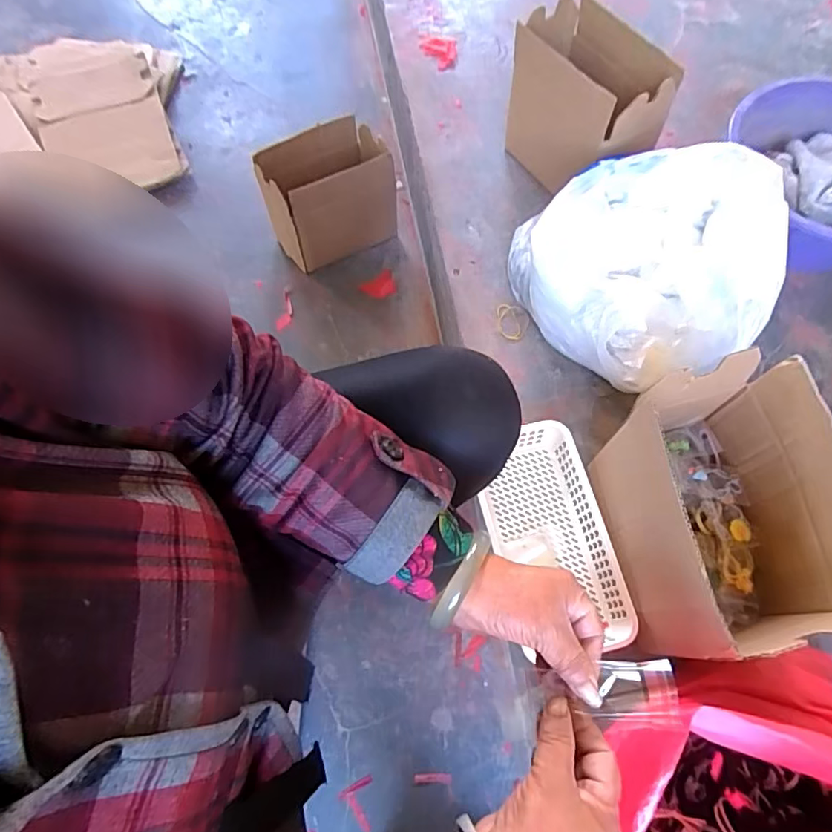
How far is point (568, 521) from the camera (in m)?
0.610
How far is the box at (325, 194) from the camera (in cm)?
91.8
